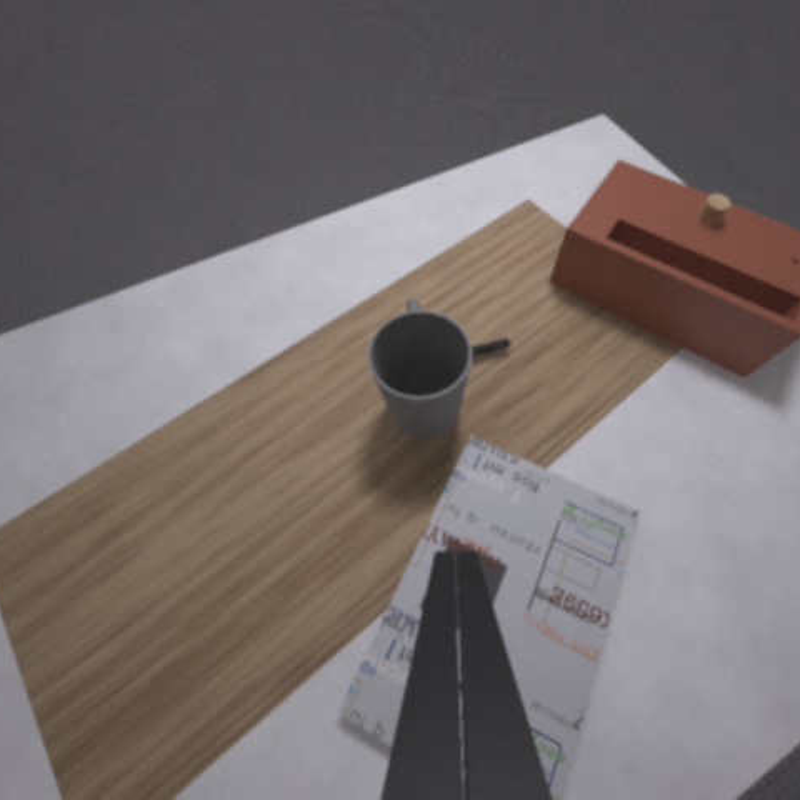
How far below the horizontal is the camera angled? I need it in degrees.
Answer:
64
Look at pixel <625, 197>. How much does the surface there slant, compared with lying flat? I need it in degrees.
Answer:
0
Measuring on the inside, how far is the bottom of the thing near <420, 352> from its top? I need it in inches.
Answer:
3.3
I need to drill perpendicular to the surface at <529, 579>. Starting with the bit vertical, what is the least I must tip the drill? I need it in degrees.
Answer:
0
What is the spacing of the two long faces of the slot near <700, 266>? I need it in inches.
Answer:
1.1
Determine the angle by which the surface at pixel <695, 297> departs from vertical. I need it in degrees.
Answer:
1
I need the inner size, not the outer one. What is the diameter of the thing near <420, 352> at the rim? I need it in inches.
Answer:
2.7
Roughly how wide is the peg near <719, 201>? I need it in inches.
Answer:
0.7
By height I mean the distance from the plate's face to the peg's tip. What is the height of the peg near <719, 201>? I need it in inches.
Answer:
0.7
